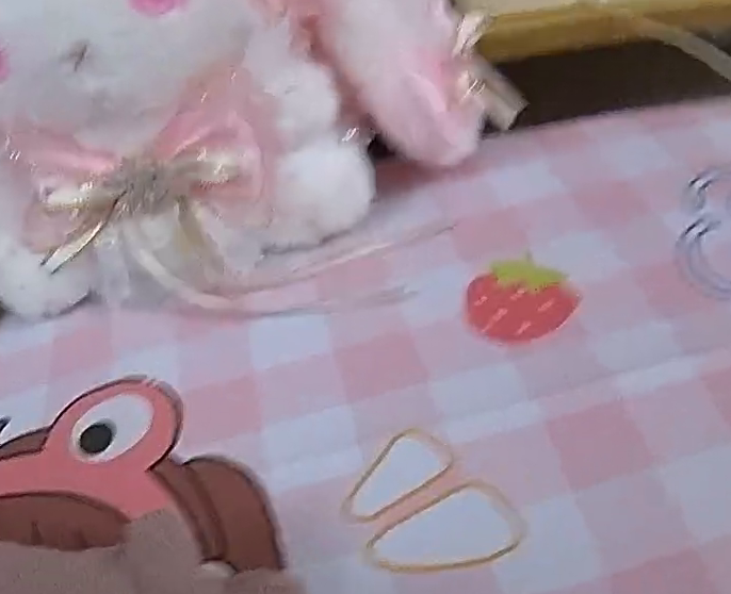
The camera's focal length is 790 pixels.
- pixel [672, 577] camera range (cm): 17
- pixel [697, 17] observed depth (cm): 34
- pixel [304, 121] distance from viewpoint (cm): 27
